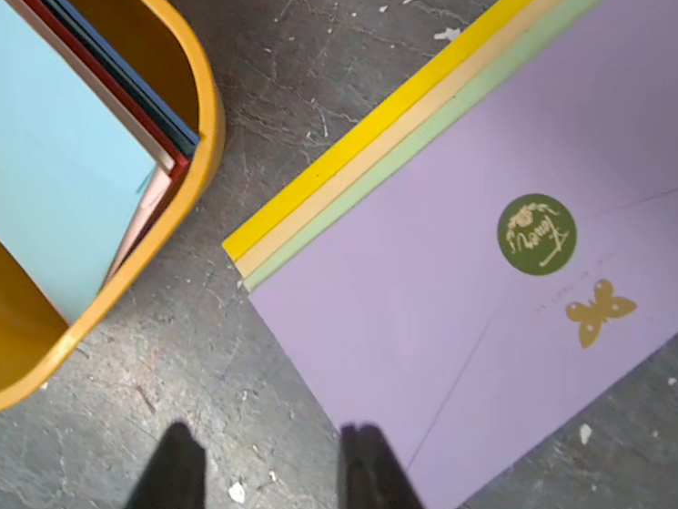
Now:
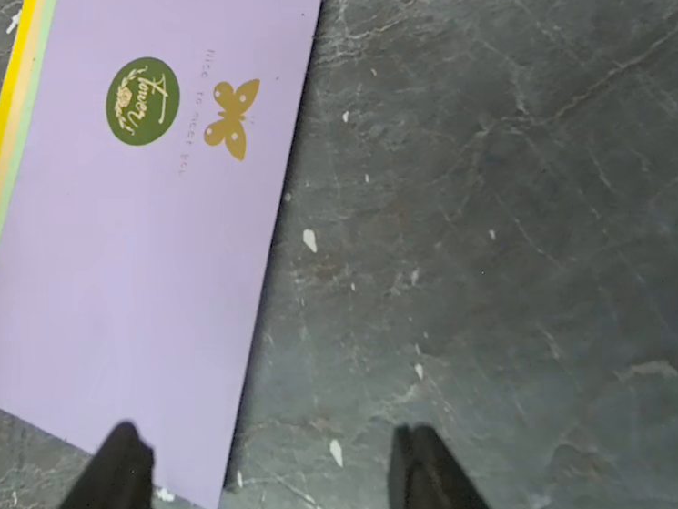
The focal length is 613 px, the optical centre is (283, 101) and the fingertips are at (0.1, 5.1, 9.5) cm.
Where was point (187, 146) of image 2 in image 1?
[549, 301]
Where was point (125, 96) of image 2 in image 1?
[525, 218]
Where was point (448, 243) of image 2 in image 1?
out of view
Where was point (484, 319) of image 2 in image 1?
out of view
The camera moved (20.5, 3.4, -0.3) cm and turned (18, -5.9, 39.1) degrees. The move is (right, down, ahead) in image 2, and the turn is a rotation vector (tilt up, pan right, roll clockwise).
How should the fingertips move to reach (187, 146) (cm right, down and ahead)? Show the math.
Same point in image 1: (549, 301)
Lens distortion: small
Corrected for the turn = (549, 301) rotated by (-18, 5.9, -39.1) degrees = (809, 256)
Shift in x = 809 - 187 = 622 px
Pixels from centre = 809 - 283 = 526 px
Depth = (focal length * move right - pixels from centre * move ahead) / shift = (613 * 20.5 - 526 * (-0.3)) / 622 = (12566.5 - (-157.8)) / 622 = 12724.3 / 622 = 20.5 cm
Right of the camera = (x - centre x) * depth / focal length = (187 - 283) * 20.5 / 613 = -3.2 cm
Down from the camera = (y - centre y) * depth / focal length = (146 - 101) * 20.5 / 613 = 1.5 cm
From the fingertips = (right, down, depth) - fingertips = (-3.2, 1.5, 20.5) - (0.1, 5.1, 9.5) = (-3.3, -3.6, 11.0) cm
Between the fingers? no
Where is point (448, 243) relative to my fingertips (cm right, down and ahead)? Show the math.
Same point in image 1: out of view, so can't triangulate
Depth by eye ≈ 17.8 cm
Right of the camera ≈ 4.8 cm
Down from the camera ≈ 3.9 cm
From the fingertips = (right, down, depth) - fingertips = (4.8, 3.9, 17.8) - (0.1, 5.1, 9.5) = (4.7, -1.2, 8.3) cm
Between the fingers? no
